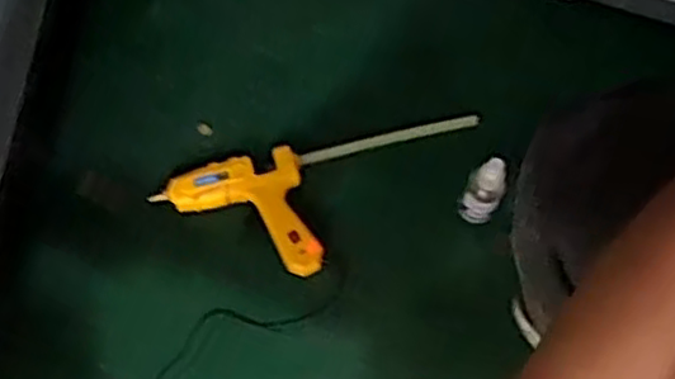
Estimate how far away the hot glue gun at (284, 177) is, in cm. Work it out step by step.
Edges: (175, 175), (477, 124)
Actual size ≈ 36.6 cm
Apparent size = √((477 - 175)² + (175 - 124)²) = 306 px
Focal length ≈ 800 px
Depth = focal length · actual size / apparent size = 800 · 36.6 / 306 = 95.7 cm
